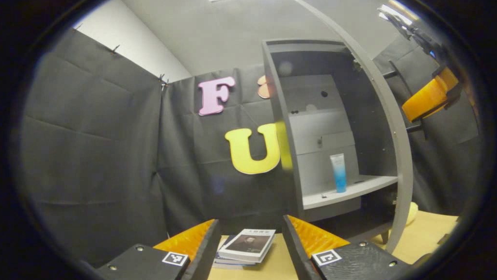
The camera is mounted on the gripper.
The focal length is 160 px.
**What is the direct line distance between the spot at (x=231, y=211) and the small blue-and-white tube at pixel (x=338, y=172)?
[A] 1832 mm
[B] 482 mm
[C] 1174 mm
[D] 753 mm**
D

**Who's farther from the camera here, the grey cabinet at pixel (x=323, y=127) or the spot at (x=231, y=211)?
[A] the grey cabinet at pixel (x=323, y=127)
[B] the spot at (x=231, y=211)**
B

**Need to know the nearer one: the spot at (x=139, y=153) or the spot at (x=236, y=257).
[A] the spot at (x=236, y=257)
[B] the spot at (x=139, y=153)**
A

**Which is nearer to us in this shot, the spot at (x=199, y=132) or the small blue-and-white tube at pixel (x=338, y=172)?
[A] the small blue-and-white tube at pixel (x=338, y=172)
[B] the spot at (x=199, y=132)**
A

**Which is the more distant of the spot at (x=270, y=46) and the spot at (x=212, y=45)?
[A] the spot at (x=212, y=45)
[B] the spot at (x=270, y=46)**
A

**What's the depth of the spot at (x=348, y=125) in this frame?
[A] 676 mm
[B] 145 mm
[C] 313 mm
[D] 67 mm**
A

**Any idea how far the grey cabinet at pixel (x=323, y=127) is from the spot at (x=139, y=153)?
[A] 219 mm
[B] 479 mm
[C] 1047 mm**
C

